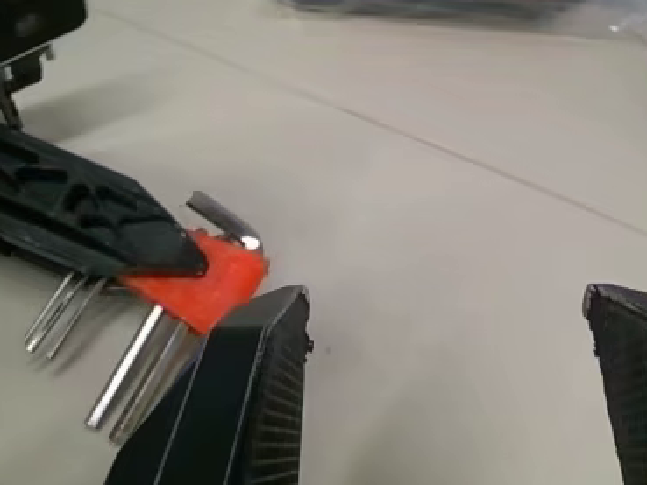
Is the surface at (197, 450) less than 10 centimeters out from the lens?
yes

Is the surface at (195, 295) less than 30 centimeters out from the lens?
yes

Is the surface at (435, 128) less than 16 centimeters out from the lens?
no

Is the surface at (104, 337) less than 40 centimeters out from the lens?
yes

